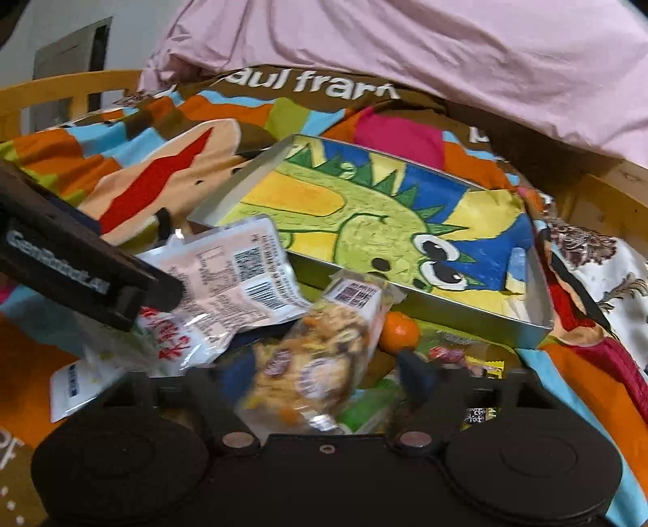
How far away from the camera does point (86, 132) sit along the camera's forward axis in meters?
0.294

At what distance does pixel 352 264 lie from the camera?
28.4cm

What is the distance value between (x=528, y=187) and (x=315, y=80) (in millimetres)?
444

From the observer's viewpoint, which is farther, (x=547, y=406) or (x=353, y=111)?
(x=353, y=111)

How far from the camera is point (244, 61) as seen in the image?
0.609m

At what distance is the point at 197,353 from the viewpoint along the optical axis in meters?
0.146

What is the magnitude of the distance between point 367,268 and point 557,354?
0.199 m

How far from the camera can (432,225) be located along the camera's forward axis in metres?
0.350

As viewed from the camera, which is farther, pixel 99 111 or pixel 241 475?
pixel 99 111

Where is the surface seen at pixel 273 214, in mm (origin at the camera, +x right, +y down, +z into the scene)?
(-59, -73, 328)

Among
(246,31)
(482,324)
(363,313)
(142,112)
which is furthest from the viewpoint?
(246,31)

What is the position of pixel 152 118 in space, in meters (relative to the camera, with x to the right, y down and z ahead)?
(-0.293, -0.269, 0.390)

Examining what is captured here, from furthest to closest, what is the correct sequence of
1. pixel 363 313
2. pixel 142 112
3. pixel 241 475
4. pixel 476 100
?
pixel 476 100 > pixel 142 112 > pixel 363 313 > pixel 241 475

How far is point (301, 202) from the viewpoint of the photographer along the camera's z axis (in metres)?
0.349

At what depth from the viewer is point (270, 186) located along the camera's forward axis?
36.6 centimetres

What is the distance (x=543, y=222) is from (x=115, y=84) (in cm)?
92.8

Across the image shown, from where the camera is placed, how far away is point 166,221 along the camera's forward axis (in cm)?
26.6

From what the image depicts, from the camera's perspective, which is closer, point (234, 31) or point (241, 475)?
point (241, 475)

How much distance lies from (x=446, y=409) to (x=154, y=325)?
0.518ft

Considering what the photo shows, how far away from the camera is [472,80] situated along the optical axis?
0.443 m

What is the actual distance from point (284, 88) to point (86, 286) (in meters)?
0.537

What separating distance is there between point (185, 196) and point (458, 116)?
0.550m

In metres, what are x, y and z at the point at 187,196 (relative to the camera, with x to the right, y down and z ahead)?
(-0.150, -0.090, 0.293)
